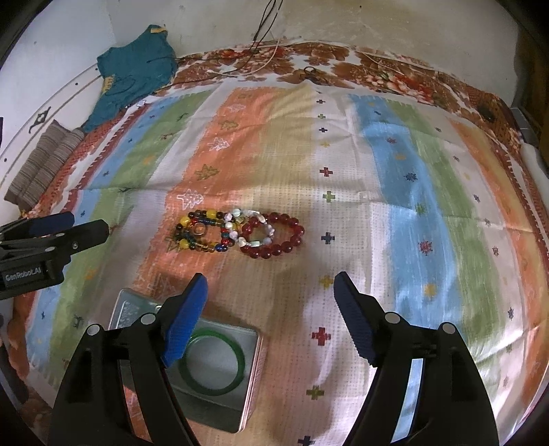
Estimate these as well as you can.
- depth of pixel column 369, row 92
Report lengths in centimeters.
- 47.2 centimeters.
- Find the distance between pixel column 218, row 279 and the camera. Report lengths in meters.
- 0.230 meters.
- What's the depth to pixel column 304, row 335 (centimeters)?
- 18.4 centimeters.
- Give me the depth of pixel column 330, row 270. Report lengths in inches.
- 8.7 inches.
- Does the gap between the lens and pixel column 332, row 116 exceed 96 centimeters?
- No.
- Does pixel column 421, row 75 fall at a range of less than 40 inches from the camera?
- Yes.
